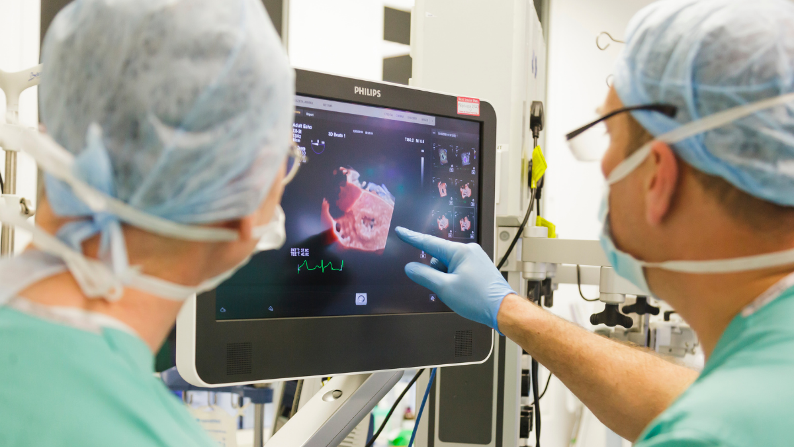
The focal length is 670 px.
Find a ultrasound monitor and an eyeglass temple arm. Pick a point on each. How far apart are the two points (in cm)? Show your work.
Ultrasound monitor: pixel (356, 242), depth ≈ 92.2 cm
Eyeglass temple arm: pixel (652, 107), depth ≈ 65.7 cm
Gap in the image plane ≈ 33.6 cm
Depth gap = 92.2 − 65.7 = 26.5 cm
Distance = √(gap in the image plane² + depth gap²) = √(33.6² + 26.5²) = 42.8 cm
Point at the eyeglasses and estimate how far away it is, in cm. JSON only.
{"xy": [599, 136], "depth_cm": 73.4}
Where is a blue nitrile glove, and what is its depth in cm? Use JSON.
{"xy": [458, 276], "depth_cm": 94.8}
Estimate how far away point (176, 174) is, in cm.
54.1
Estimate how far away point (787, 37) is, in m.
0.610
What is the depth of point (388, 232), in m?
0.948
